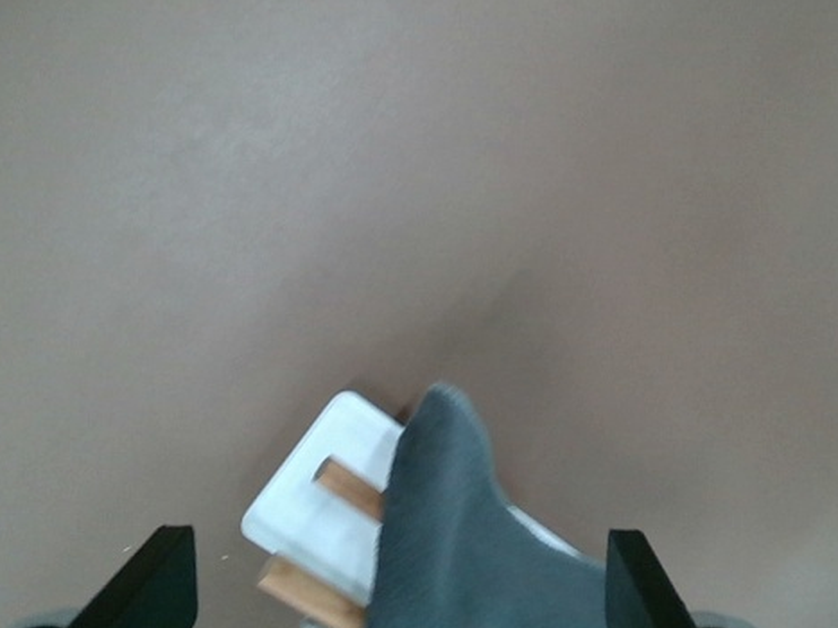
Estimate how much forward motion is left before the fingertips come level with the rack at [309, 508]. -> 24.8 cm
Need the left-right offset of the towel at [480, 601] wrt the fingertips. -> right by 2.4 cm
How far should the end effector advance along its axis to be level with the towel at [480, 601]? -> 14.2 cm
Which direction along the image's vertical axis must the gripper shift to point at the towel at [480, 601]? -> down
